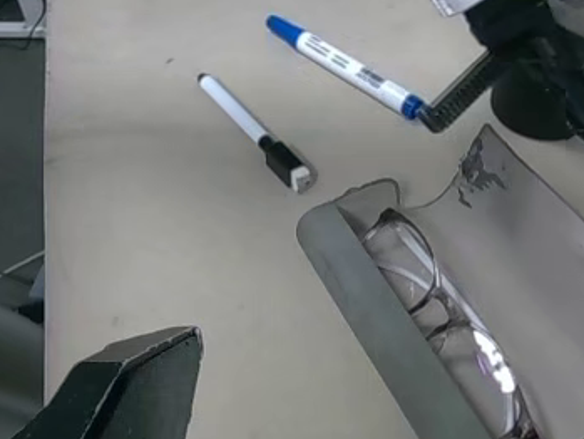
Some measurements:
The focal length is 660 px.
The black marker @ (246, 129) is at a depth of 371 mm.
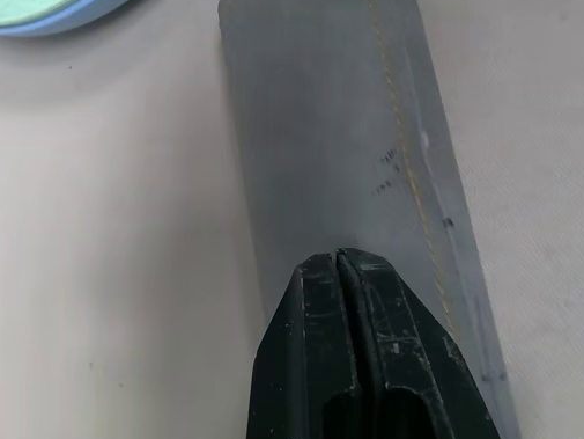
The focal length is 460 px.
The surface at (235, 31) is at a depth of 125 mm.
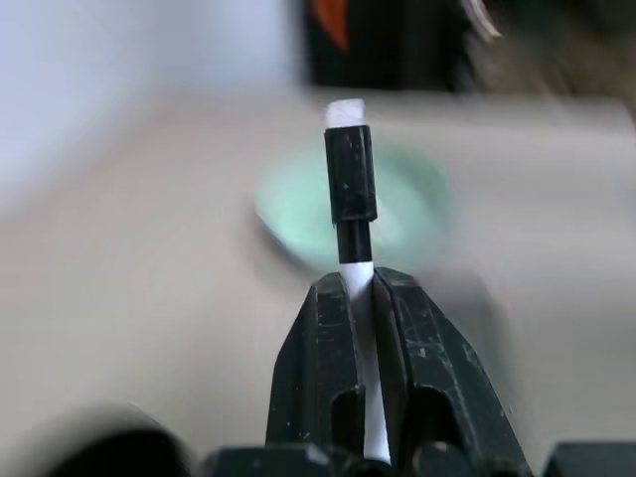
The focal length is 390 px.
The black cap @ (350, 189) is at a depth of 95 mm.
